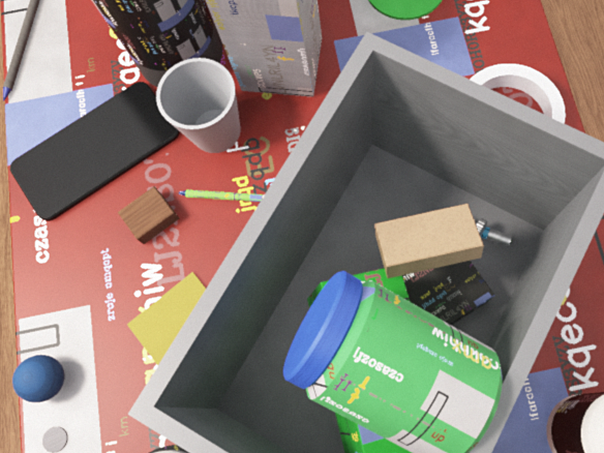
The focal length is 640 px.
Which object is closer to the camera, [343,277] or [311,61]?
[343,277]

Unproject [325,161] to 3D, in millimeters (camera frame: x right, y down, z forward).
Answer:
(18, -49, 482)

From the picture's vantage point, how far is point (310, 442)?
0.540 meters

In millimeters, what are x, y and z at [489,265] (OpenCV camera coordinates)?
(169, 35, 566)

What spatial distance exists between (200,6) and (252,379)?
0.330 meters

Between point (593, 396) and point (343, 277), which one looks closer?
point (343, 277)

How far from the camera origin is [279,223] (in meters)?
0.452

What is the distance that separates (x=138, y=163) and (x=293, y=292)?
198 millimetres

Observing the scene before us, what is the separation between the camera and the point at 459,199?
586mm

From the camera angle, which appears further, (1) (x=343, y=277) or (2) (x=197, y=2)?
(2) (x=197, y=2)

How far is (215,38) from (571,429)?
18.40 inches

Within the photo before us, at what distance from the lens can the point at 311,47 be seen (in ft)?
1.928

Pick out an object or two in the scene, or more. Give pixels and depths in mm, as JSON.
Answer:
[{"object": "coin", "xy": [55, 439], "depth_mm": 565}, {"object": "box", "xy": [428, 240], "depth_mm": 462}, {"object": "ball", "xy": [38, 379], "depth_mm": 544}]

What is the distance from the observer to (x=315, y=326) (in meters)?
0.373

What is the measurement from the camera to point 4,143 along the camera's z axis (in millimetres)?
1689

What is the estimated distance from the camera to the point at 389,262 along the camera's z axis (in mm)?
457

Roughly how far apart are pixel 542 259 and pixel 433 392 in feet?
0.593

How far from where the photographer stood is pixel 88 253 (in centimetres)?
61.1
